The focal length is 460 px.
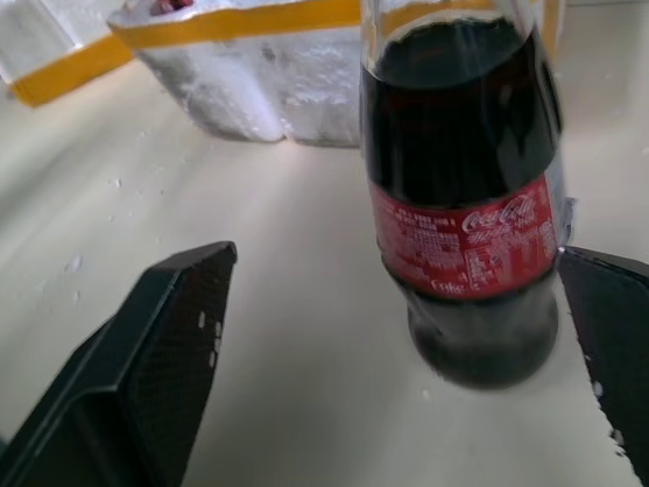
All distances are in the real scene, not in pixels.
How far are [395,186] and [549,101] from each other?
44mm

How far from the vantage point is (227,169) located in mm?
310

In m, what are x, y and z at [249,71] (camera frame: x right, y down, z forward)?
(-0.043, -0.099, 0.261)

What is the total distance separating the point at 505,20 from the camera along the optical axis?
0.094m

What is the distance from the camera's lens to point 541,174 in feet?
0.353

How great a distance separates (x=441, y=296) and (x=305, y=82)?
0.550 ft

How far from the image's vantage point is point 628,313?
7.5 centimetres

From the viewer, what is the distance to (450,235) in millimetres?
113

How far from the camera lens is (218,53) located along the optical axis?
0.256 metres

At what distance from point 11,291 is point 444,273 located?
1.000ft

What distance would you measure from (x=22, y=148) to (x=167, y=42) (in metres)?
0.266

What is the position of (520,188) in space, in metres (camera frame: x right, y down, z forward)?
(0.046, -0.013, 0.106)

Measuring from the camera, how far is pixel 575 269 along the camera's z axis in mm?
93

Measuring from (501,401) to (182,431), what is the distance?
0.438ft

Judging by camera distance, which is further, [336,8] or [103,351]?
[336,8]

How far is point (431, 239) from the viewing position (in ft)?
0.381

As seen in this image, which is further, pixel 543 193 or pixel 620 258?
pixel 543 193

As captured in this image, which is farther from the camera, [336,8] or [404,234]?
[336,8]

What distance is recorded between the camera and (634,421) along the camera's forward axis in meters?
0.074

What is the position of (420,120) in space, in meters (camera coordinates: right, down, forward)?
(0.021, -0.027, 0.102)

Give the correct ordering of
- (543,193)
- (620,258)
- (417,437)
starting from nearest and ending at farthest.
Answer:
1. (620,258)
2. (543,193)
3. (417,437)

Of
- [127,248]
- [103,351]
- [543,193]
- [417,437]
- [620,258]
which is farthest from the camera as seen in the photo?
[127,248]

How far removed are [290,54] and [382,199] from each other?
0.151 meters
